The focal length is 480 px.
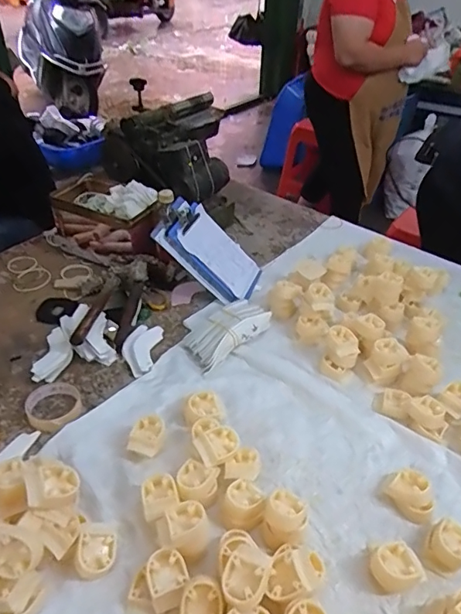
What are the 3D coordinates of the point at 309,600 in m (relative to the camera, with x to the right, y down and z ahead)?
(0.087, 0.325, 0.532)

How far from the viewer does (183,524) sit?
0.601m

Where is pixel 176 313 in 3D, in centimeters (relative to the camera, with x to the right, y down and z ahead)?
(-11.3, 1.4, 100.6)

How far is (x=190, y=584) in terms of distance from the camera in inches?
21.42

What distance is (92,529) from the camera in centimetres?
60.6

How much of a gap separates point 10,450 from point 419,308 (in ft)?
2.738

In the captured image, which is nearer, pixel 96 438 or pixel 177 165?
pixel 96 438

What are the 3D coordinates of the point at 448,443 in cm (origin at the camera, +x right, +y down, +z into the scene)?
(35.3, 22.1, 77.7)

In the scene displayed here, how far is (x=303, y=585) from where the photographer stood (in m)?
0.548

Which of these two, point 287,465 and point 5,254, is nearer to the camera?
point 287,465

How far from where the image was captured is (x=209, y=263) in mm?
1030

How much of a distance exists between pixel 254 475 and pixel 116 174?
2.751ft

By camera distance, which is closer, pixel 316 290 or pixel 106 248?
pixel 316 290

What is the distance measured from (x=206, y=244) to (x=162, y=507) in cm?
57.7

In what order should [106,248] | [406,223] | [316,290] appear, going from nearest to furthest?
[316,290]
[106,248]
[406,223]

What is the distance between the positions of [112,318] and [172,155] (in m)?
0.459

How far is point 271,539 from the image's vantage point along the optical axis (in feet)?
2.107

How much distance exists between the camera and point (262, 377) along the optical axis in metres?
0.868

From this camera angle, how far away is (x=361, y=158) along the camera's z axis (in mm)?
2203

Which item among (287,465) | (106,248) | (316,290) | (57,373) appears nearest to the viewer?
(287,465)

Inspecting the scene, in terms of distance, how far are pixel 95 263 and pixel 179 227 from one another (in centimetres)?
23.0

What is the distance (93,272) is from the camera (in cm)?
108.5

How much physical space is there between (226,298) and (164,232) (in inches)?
7.35
